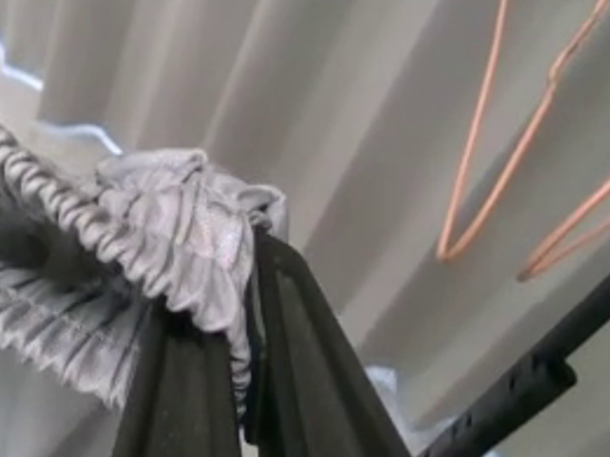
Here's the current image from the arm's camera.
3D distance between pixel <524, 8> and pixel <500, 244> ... 1.1 feet.
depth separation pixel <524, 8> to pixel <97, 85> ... 1.6 feet.
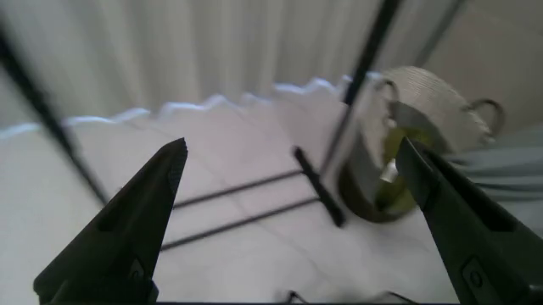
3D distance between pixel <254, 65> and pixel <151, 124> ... 1.9 feet.
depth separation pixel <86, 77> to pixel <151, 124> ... 0.6 feet.
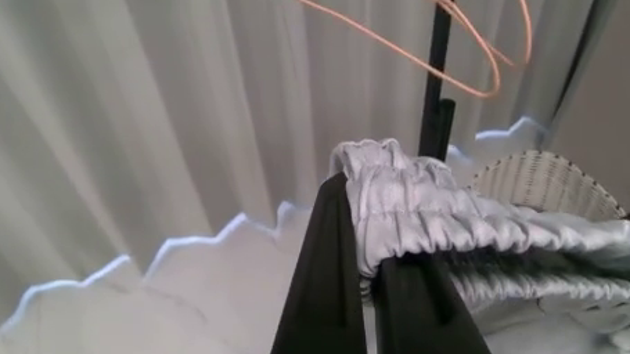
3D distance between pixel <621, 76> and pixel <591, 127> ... 0.6 feet.
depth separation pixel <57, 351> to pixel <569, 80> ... 1.4 feet.
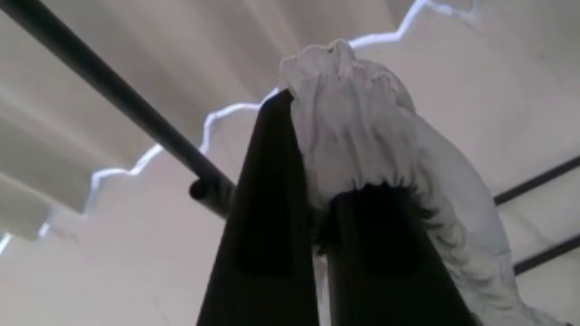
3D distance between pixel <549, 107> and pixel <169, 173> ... 3.2 feet.
